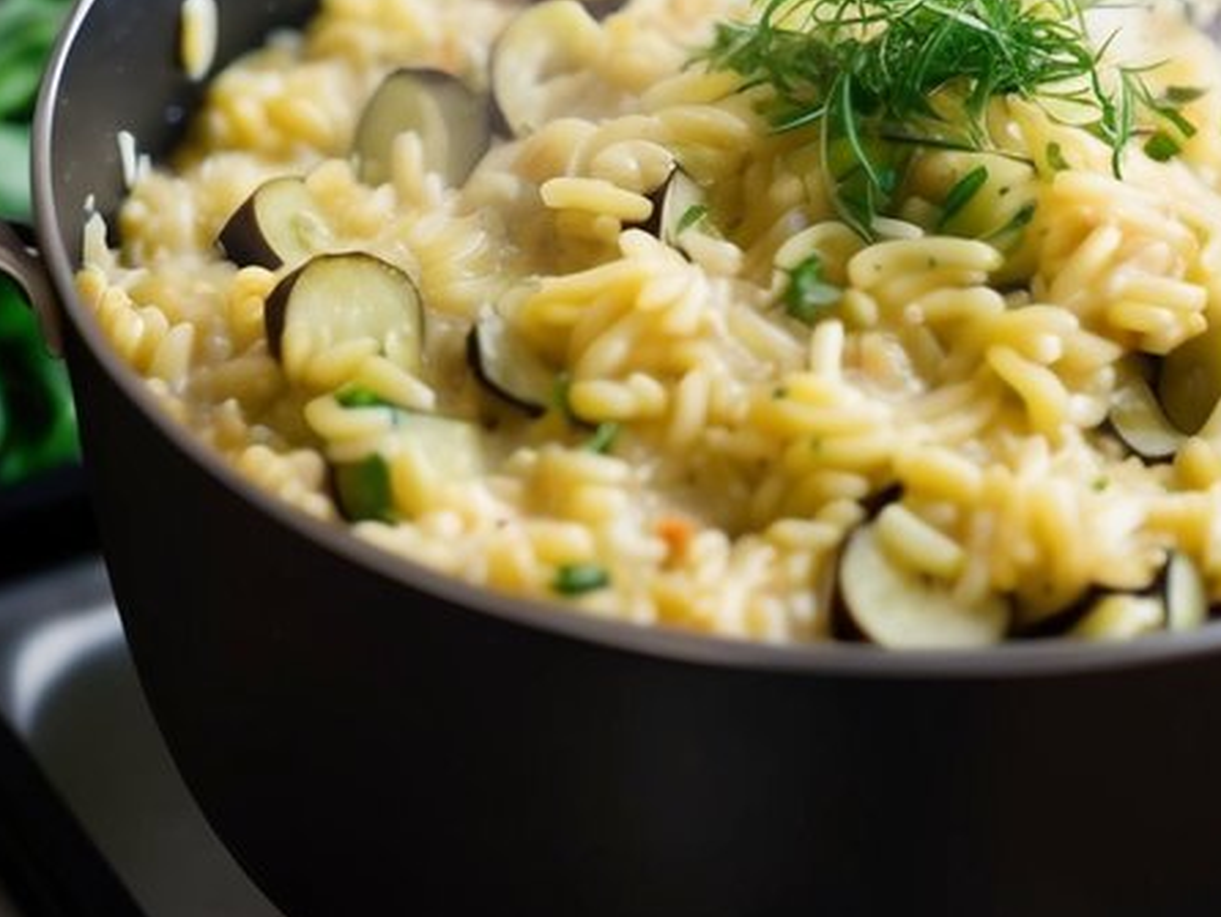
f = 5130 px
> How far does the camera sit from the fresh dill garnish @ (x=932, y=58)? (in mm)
693 millimeters
